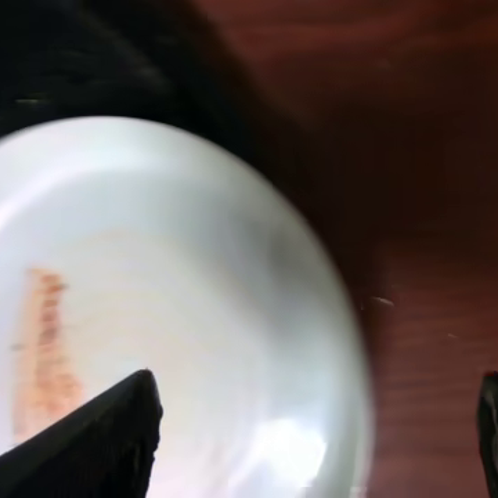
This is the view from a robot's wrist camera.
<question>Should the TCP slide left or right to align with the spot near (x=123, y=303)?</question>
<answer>Left</answer>
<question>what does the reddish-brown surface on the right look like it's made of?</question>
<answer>Probably wood</answer>
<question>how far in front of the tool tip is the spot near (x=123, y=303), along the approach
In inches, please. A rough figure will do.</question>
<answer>3 in</answer>
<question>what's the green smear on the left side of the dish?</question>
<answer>It's orange-brown, not green; looks like food residue</answer>
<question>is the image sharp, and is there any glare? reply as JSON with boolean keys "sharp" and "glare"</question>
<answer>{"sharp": false, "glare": true}</answer>
